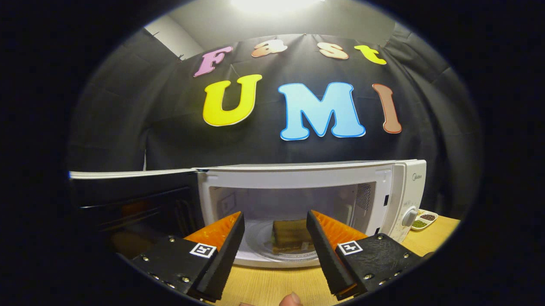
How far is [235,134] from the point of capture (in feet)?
1.862

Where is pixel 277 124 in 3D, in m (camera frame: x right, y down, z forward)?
(0.020, -0.126, 0.542)

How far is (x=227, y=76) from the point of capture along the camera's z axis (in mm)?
635

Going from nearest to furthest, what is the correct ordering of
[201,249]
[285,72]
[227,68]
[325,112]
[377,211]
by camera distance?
[201,249]
[377,211]
[325,112]
[285,72]
[227,68]

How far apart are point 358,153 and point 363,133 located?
0.325ft

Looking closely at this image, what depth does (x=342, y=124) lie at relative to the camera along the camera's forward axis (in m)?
0.501

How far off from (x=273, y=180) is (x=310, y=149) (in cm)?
37.4

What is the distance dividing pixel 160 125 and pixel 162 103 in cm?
20.4

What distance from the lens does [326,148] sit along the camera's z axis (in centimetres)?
50.3

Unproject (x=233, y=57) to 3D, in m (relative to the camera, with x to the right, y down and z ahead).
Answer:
(-0.247, -0.693, 0.671)

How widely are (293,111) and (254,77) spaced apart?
0.298 meters

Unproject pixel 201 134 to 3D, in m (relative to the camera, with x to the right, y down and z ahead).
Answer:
(-0.328, -0.101, 0.594)

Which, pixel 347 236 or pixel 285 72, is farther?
pixel 285 72

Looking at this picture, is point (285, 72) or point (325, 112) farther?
point (285, 72)

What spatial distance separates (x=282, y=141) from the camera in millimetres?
533

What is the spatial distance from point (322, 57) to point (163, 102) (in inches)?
40.22

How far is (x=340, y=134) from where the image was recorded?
49.8 cm

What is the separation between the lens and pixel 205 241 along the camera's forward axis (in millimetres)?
80

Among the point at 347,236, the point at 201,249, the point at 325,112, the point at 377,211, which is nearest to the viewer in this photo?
the point at 201,249

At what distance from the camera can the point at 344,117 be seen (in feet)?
1.653

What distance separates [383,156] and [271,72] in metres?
0.682

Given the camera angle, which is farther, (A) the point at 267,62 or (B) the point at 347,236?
(A) the point at 267,62

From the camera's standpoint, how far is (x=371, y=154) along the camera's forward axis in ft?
1.571
